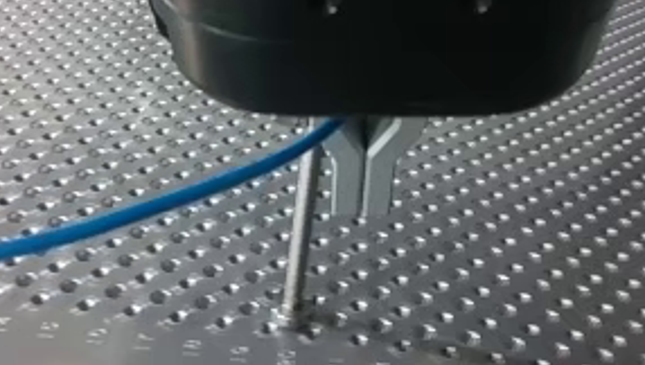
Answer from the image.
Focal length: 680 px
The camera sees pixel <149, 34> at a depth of 51 cm.
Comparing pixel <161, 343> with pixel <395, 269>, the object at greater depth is pixel <395, 269>.
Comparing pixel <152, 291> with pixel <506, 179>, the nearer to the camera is pixel <152, 291>.
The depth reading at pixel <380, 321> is 31 cm.
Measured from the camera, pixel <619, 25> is 64 cm away.
